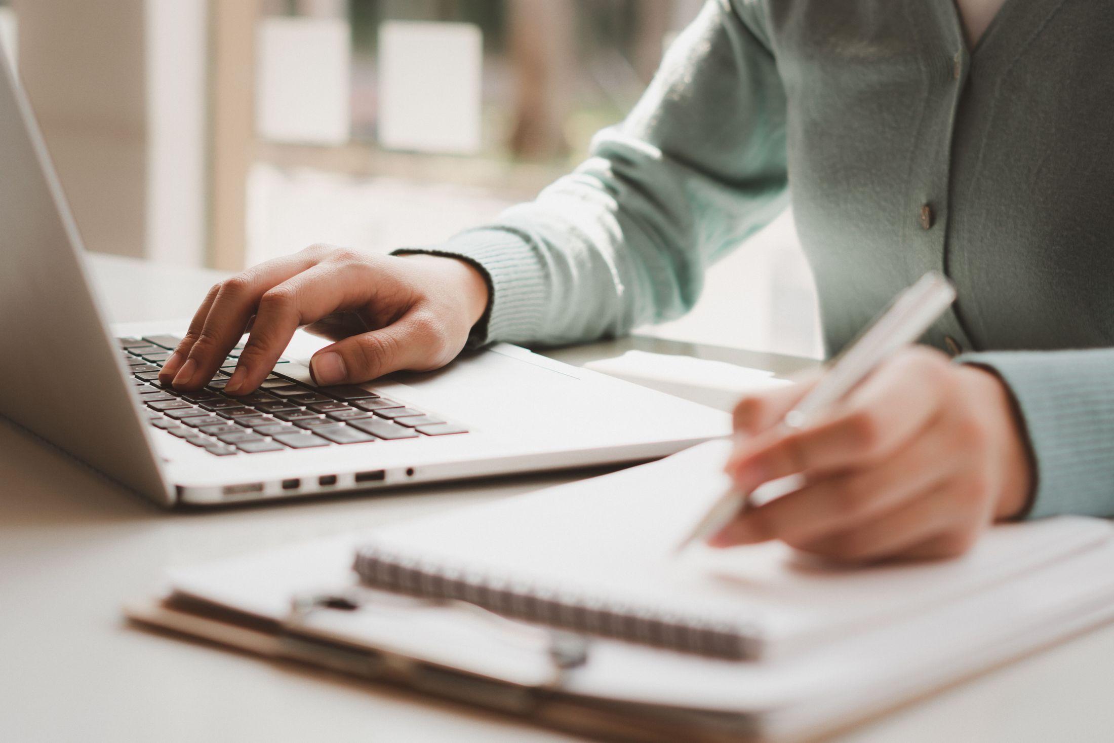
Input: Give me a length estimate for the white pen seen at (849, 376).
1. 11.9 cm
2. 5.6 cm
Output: 1
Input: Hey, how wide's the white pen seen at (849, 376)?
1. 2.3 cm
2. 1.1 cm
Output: 2
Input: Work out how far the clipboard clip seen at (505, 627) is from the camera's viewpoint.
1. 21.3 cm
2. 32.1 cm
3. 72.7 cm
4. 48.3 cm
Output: 4
